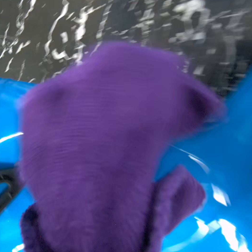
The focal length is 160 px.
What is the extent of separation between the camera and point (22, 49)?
0.604 feet

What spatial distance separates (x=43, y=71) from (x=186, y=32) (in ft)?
0.54

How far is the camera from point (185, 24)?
0.18 m

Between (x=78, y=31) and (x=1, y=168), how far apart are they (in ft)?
0.52

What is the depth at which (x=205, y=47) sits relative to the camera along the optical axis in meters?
0.18

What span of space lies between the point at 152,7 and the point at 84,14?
76mm

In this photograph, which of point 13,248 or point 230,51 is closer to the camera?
point 13,248

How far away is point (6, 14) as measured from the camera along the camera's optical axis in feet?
0.60

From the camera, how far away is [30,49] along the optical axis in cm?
18.4

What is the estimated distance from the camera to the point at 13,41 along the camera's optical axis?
184mm

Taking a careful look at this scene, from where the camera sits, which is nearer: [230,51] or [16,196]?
[16,196]

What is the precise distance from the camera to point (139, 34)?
18.4cm

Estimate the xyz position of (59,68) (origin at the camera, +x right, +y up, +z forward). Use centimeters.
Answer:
(-8.0, 6.4, 18.4)

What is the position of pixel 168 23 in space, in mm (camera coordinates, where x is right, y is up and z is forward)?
(43, 103, 184)

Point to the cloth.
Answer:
(97, 146)

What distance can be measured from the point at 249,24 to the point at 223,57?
0.122ft

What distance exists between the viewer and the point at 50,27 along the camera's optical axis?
0.18 metres

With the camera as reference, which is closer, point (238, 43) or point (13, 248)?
point (13, 248)
